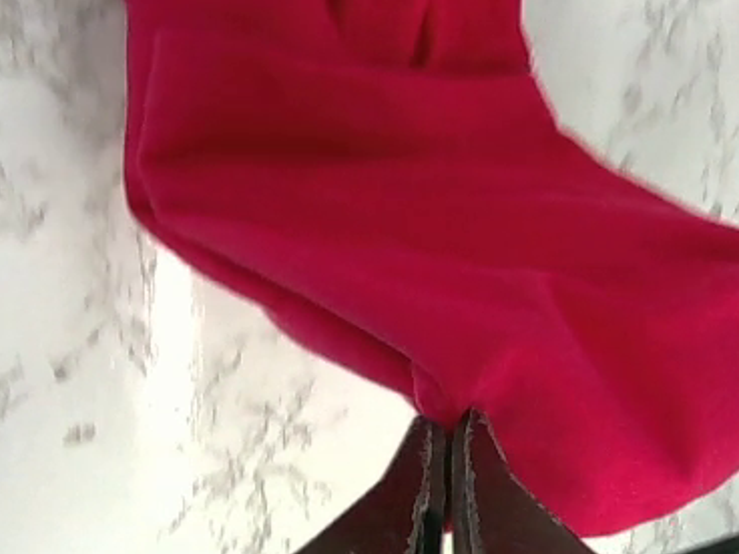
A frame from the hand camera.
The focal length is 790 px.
the cloth located at x=466, y=229 depth (from camera) (mm): 210
line length the spot at x=735, y=27 to the cloth located at x=466, y=229 (mm): 276
the spot at x=617, y=7 camera distance (mm): 359
farther of the spot at x=729, y=512 and the spot at x=85, y=75: spot at x=729, y=512
the spot at x=316, y=520 camera range (mm): 349
viewer distance to the spot at x=735, y=27 (mm): 398
